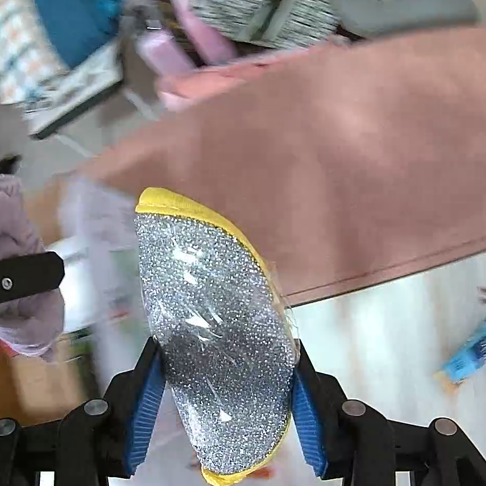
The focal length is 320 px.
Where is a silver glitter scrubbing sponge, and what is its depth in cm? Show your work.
Location: (221, 327)
Edges: (160, 346), (281, 305)
Size in the image = sqrt((281 - 160)^2 + (346 - 305)^2) = 128 px
Real size ≈ 4.3 cm
Distance = focal length * real size / size in the image = 320 * 4.3 / 128 = 10.8 cm
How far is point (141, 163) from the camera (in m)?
0.333
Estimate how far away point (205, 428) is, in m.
0.104
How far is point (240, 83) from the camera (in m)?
0.297
